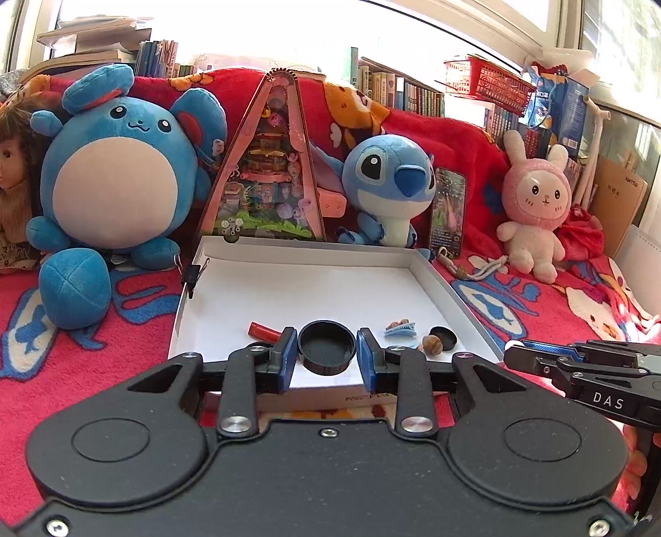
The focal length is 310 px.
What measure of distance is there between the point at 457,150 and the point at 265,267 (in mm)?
419

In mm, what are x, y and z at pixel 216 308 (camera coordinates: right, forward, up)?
(-112, 294, -49)

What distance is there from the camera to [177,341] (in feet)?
0.705

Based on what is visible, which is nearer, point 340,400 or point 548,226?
point 340,400

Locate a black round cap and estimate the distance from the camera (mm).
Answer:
(326, 346), 171 mm

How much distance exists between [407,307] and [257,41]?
1.906ft

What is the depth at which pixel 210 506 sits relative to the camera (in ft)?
0.111

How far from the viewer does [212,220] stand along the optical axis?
1.189 feet

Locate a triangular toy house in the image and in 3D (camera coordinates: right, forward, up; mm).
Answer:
(269, 174), at (-73, 364, 105)

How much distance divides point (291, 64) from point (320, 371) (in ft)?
1.673

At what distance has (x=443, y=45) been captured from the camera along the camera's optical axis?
571 millimetres

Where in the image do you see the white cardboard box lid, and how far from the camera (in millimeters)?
(313, 284), 371 millimeters

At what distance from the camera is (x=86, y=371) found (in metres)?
0.183

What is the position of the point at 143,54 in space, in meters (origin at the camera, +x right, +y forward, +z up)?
(-0.263, 0.306, 0.293)

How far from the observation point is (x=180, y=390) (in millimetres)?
70

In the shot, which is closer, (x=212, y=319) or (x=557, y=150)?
(x=212, y=319)

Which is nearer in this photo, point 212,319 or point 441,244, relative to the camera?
point 212,319

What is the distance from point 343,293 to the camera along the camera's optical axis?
14.44 inches

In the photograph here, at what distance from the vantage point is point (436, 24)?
54.7cm

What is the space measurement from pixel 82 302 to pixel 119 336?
0.152 feet
